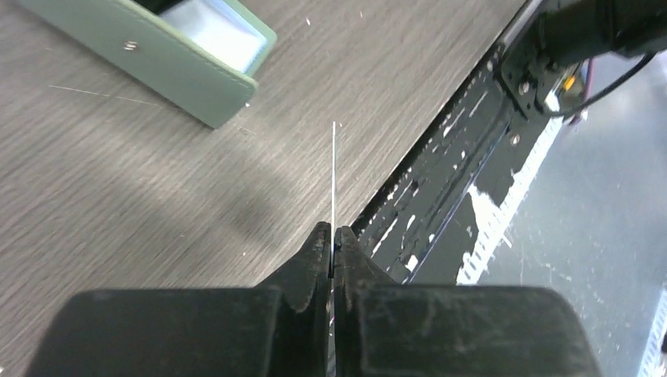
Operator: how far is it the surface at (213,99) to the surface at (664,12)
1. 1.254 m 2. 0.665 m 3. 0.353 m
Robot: 3.
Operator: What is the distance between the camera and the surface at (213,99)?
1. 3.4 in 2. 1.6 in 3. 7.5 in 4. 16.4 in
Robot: 3.
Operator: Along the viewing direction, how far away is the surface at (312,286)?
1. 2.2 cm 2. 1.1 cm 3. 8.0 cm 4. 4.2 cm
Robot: 3.
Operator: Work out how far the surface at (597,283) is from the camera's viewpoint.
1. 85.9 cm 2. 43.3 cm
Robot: 2.
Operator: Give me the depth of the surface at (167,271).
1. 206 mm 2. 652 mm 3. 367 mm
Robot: 1.
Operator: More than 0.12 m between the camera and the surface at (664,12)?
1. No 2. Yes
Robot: 2.
